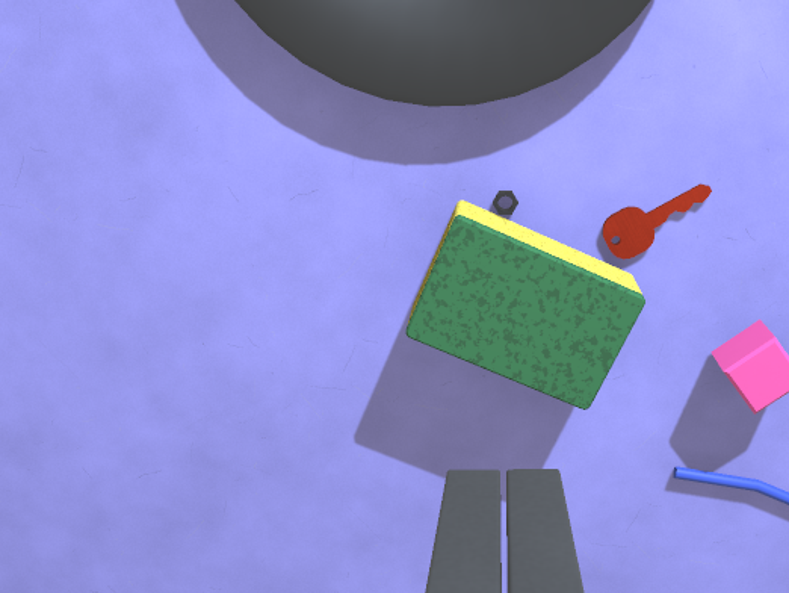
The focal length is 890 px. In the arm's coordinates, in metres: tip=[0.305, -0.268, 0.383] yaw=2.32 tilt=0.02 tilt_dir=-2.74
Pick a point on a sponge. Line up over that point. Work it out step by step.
Sponge: pixel (525, 306)
Going straight down, the gripper lands at: (495, 169)
Offset right in the image ~ 0.012 m
Offset up in the image ~ -0.051 m
Image right, in the arm's axes = (cos(yaw), sin(yaw)) = (cos(2.32), sin(2.32)) = (-0.681, 0.732)
Image up, in the arm's axes = (-sin(yaw), cos(yaw)) = (-0.732, -0.681)
Move = offset right * image right + offset up * image up = 0.012 * (-0.681, 0.732) + (-0.051) * (-0.732, -0.681) = (0.029, 0.044) m
Goal = tip + move = (0.305, -0.268) + (0.029, 0.044) = (0.334, -0.224) m
Length of the move = sqrt(0.029**2 + 0.044**2) = 0.053 m
Lined up before moving (within 0.02 m)? 0.053 >= 0.02, so no
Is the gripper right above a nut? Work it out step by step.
Nut: pixel (510, 209)
Going straight down, the gripper lands at: (495, 169)
Offset right in the image ~ 0.006 m
Offset up in the image ~ -0.017 m
Image right, in the arm's axes = (cos(yaw), sin(yaw)) = (cos(2.32), sin(2.32)) = (-0.681, 0.732)
Image up, in the arm's axes = (-sin(yaw), cos(yaw)) = (-0.732, -0.681)
Move = offset right * image right + offset up * image up = 0.006 * (-0.681, 0.732) + (-0.017) * (-0.732, -0.681) = (0.008, 0.016) m
Goal = tip + move = (0.305, -0.268) + (0.008, 0.016) = (0.313, -0.252) m
Length of the move = sqrt(0.008**2 + 0.016**2) = 0.018 m
Lined up (within 0.02 m)? 0.018 < 0.02, so yes
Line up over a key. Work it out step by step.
Key: pixel (644, 224)
Going straight down, the gripper lands at: (495, 169)
Offset right in the image ~ 0.065 m
Offset up in the image ~ -0.025 m
Image right, in the arm's axes = (cos(yaw), sin(yaw)) = (cos(2.32), sin(2.32)) = (-0.681, 0.732)
Image up, in the arm's axes = (-sin(yaw), cos(yaw)) = (-0.732, -0.681)
Move = offset right * image right + offset up * image up = 0.065 * (-0.681, 0.732) + (-0.025) * (-0.732, -0.681) = (-0.026, 0.065) m
Goal = tip + move = (0.305, -0.268) + (-0.026, 0.065) = (0.279, -0.203) m
Length of the move = sqrt((-0.026)**2 + 0.065**2) = 0.070 m
Lined up before moving (within 0.02 m)? 0.070 >= 0.02, so no
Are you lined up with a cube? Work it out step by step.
Cube: pixel (758, 366)
Going straight down, the gripper lands at: (495, 169)
Offset right in the image ~ 0.113 m
Offset up in the image ~ -0.083 m
Image right, in the arm's axes = (cos(yaw), sin(yaw)) = (cos(2.32), sin(2.32)) = (-0.681, 0.732)
Image up, in the arm's axes = (-sin(yaw), cos(yaw)) = (-0.732, -0.681)
Move = offset right * image right + offset up * image up = 0.113 * (-0.681, 0.732) + (-0.083) * (-0.732, -0.681) = (-0.016, 0.139) m
Goal = tip + move = (0.305, -0.268) + (-0.016, 0.139) = (0.289, -0.129) m
Length of the move = sqrt((-0.016)**2 + 0.139**2) = 0.140 m
Lined up (within 0.02 m)? 0.140 >= 0.02, so no
